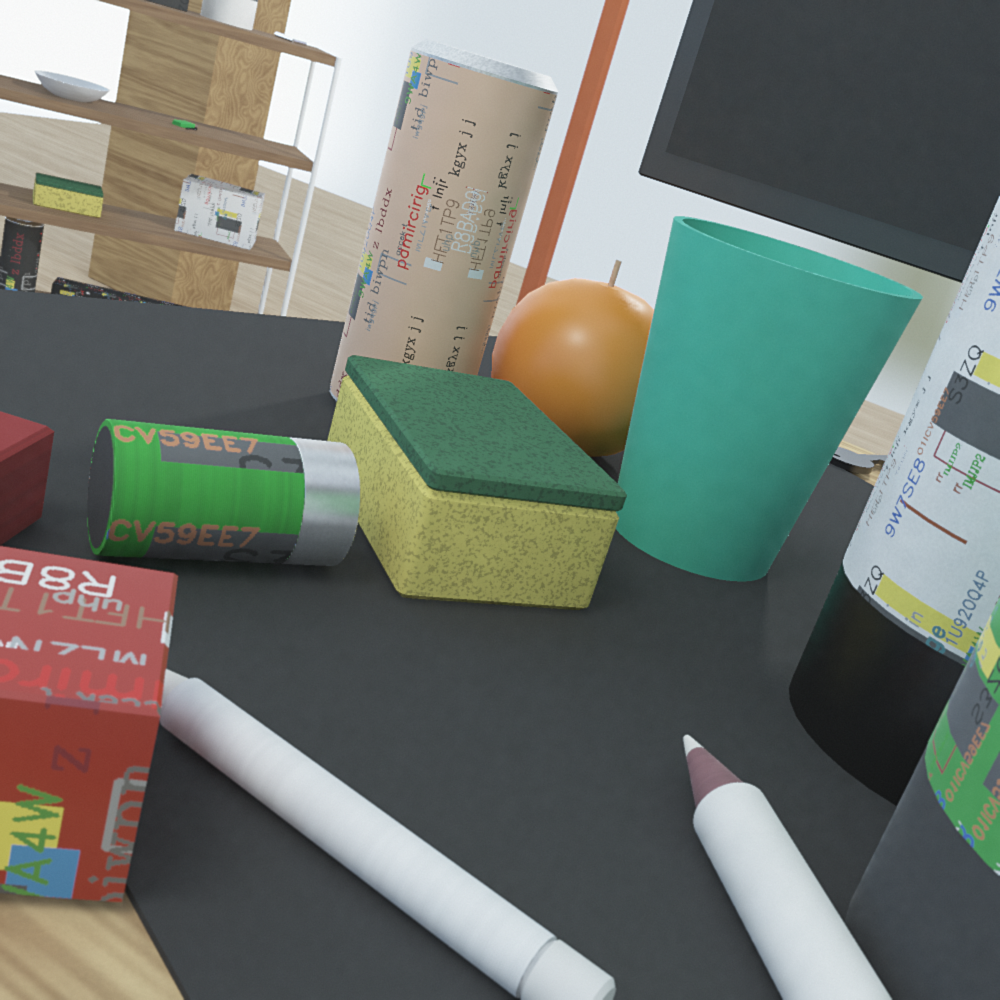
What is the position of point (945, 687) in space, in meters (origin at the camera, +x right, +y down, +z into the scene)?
(0.103, 0.044, 0.266)

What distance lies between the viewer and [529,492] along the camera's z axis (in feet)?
0.990

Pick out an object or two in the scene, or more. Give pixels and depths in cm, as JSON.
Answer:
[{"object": "can", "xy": [446, 210], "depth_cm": 39.0}, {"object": "battery", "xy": [220, 495], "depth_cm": 27.4}]

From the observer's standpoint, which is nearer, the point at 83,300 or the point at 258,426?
the point at 258,426

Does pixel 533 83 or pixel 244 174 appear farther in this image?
pixel 244 174

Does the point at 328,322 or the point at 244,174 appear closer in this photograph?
the point at 328,322

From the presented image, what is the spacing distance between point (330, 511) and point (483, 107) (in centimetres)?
16.4

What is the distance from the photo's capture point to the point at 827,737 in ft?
0.955

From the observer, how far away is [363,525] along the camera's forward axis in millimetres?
332

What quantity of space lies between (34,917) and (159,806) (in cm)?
3.1

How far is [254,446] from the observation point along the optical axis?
0.933 ft

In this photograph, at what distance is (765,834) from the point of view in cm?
22.1

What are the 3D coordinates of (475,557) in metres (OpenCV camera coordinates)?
(-0.007, 0.015, 0.305)

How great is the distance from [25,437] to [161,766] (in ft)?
0.314

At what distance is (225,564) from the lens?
294 mm

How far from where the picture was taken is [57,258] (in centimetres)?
324.7

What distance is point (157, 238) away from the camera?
1.705m

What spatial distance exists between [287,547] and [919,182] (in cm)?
28.4
